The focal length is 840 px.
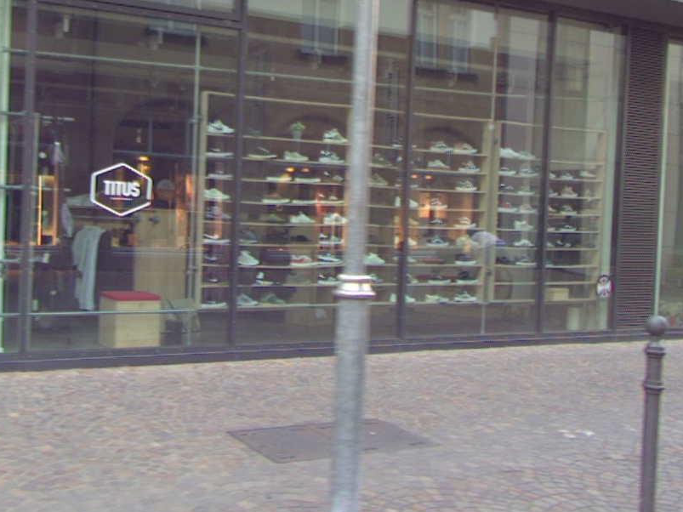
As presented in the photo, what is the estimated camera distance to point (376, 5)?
3.31m

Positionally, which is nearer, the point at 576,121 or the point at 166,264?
the point at 166,264

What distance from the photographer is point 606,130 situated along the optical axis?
1129 cm

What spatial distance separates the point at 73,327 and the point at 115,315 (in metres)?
1.31

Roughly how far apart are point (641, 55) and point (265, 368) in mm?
6605

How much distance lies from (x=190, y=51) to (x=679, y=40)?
673cm

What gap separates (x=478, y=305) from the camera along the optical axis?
39.9 feet

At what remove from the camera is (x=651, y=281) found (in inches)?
482

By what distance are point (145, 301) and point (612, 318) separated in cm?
623

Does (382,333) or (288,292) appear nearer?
(382,333)

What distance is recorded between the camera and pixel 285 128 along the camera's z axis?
1655 cm

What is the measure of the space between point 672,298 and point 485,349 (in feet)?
12.8

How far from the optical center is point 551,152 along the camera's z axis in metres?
10.7

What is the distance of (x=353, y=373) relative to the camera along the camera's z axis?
24.7ft

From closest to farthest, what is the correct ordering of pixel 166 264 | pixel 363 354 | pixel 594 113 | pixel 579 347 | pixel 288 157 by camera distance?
pixel 363 354, pixel 166 264, pixel 579 347, pixel 594 113, pixel 288 157

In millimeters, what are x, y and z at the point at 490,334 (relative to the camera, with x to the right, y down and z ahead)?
(1591, 845, 9999)

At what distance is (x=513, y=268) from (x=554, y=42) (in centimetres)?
304

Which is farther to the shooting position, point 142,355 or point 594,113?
point 594,113

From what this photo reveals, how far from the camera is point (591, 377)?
8.27m

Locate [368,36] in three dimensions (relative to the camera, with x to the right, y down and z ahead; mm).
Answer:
(96, -822, 3345)

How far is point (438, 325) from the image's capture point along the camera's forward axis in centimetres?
999

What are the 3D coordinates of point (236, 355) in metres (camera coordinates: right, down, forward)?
(-0.98, 0.90, 7.81)

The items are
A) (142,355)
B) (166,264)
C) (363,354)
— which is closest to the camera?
(142,355)
